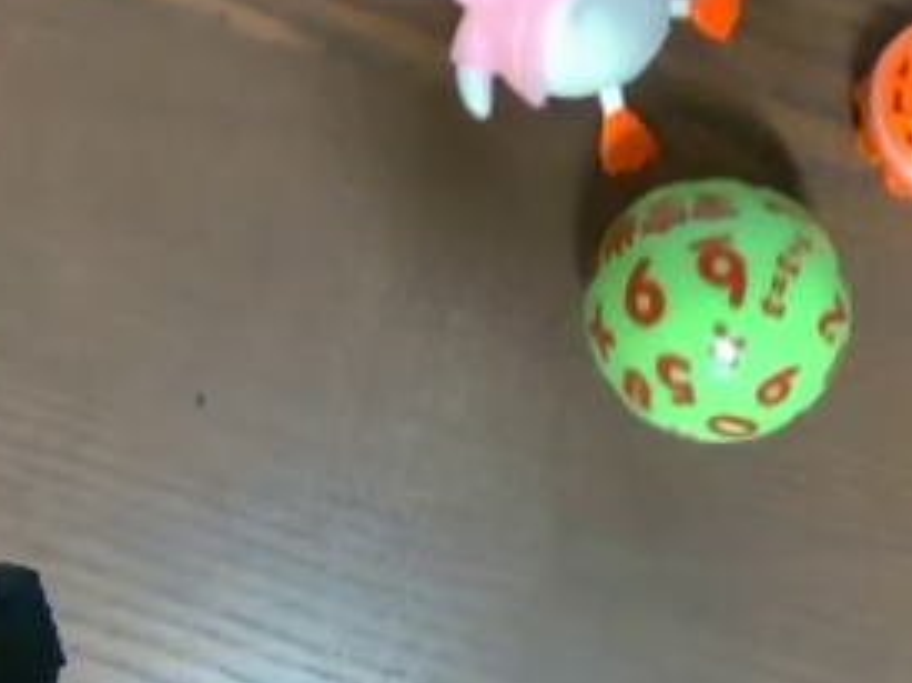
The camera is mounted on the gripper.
Q: If the photo were flipped horizontally, which side would the green ball be on, left or right?
A: Left.
Q: Where would you grab the green ball, its right or left side, to pull it in toward the middle of the image?
A: Left.
